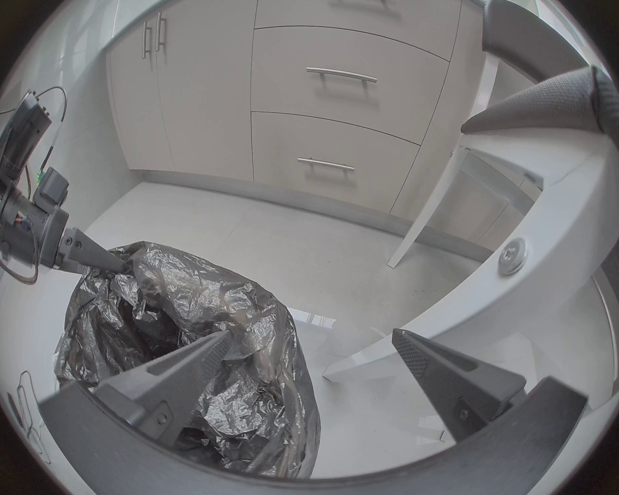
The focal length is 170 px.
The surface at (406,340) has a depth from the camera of 7.7 cm.
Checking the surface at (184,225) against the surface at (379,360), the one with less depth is the surface at (379,360).
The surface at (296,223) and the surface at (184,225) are 40.8 cm apart.
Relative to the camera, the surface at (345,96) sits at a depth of 31.1 cm.
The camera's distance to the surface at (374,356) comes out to 12.9 cm.
